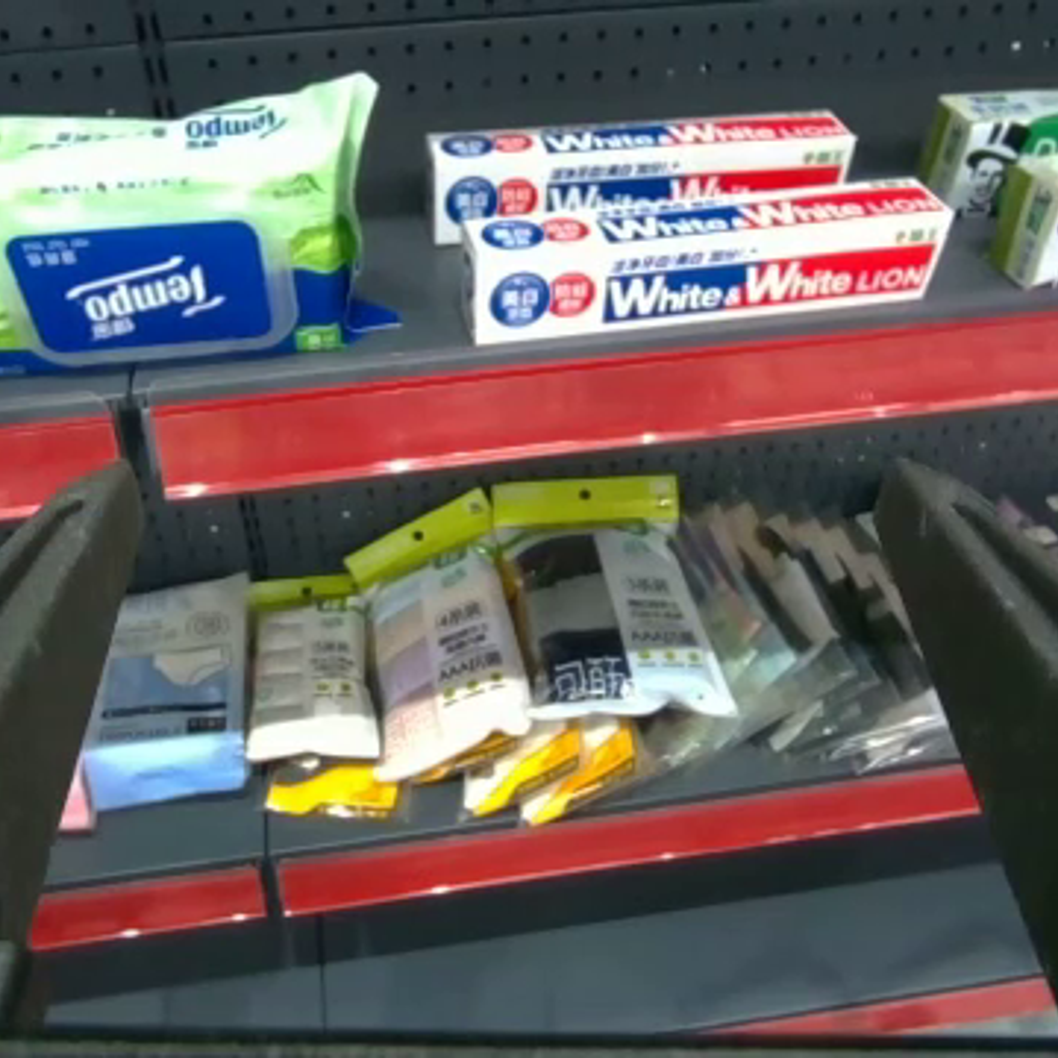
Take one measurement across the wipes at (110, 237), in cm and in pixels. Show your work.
Physical size: about 9.5 cm
Endpoints: (102, 118), (119, 364)
Size in the image = sqrt((119 - 102)^2 + (364 - 118)^2) = 247 px
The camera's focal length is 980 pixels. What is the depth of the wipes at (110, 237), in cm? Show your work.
Distance = focal length * physical size / size in the image = 980 * 9.5 / 247 = 37.7 cm
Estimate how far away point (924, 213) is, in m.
0.410
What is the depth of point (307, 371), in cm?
40.3
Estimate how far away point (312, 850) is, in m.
0.697
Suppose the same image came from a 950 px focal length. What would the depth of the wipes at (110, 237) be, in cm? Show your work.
Distance = focal length * physical size / size in the image = 950 * 9.5 / 247 = 36.5 cm
